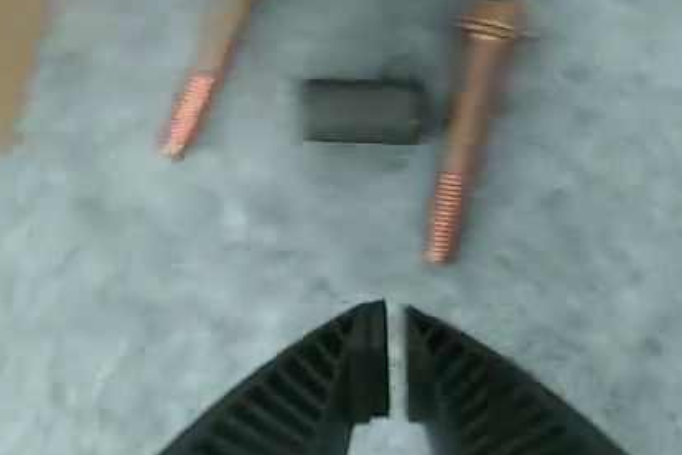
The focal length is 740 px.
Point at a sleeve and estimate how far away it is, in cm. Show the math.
Pixel: (364, 111)
Edges: (366, 79), (366, 144)
Apparent span = 144 - 79 = 65 px
Real span: about 1.8 cm
Depth = focal length * real span / apparent span = 740 * 1.8 / 65 = 20.5 cm
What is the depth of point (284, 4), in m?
0.223
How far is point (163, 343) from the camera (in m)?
0.232
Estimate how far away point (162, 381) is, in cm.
23.3
